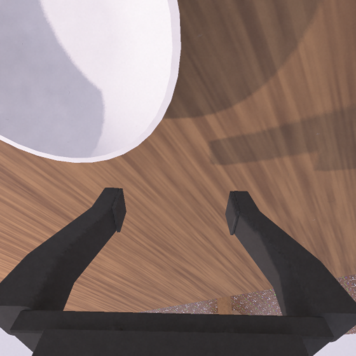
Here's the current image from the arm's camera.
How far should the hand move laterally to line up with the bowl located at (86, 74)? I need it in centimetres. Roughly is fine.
left 5 centimetres

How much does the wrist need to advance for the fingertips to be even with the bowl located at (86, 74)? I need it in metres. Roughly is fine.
around 0.03 metres

